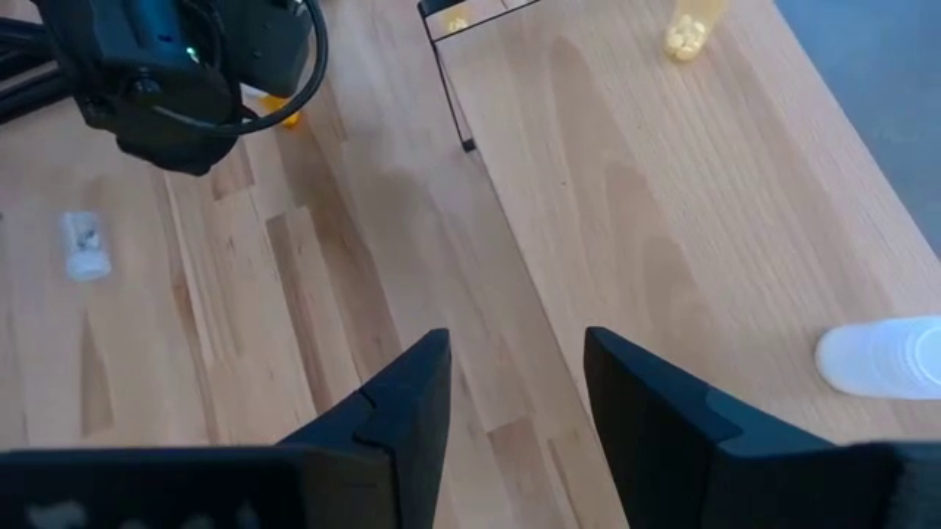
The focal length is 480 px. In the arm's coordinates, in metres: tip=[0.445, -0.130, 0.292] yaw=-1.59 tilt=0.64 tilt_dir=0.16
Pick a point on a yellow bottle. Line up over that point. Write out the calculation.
Yellow bottle: pixel (687, 36)
Where the gripper would land: (539, 380)
Gap right in the picture ≈ 0.093 m
Gap up in the picture ≈ 0.189 m
Picture right, in the arm's axes = (cos(yaw), sin(yaw)) = (cos(-1.59), sin(-1.59)) = (-0.019, -1.000)
Picture up, in the arm's axes = (-sin(yaw), cos(yaw)) = (1.000, -0.019)
Move = gap right × picture right + gap up × picture up = 0.093 × (-0.019, -1.000) + 0.189 × (1.000, -0.019) = (0.187, -0.097) m
New position = tip + move = (0.445, -0.130) + (0.187, -0.097) = (0.632, -0.227) m
Length of the move = √(0.187² + (-0.097)²) = 0.211 m
Lined up to begin with (within 0.02 m)? 0.211 ≥ 0.02, so no
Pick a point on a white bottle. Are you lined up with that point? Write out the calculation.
White bottle: pixel (879, 354)
Where the gripper would land: (539, 380)
Gap right in the picture ≈ 0.141 m
Gap up in the picture ≈ 0.005 m
Picture right, in the arm's axes = (cos(yaw), sin(yaw)) = (cos(-1.59), sin(-1.59)) = (-0.019, -1.000)
Picture up, in the arm's axes = (-sin(yaw), cos(yaw)) = (1.000, -0.019)
Move = gap right × picture right + gap up × picture up = 0.141 × (-0.019, -1.000) + 0.005 × (1.000, -0.019) = (0.002, -0.141) m
New position = tip + move = (0.445, -0.130) + (0.002, -0.141) = (0.447, -0.271) m
Length of the move = √(0.002² + (-0.141)²) = 0.141 m
Lined up (within 0.02 m)? 0.141 ≥ 0.02, so no
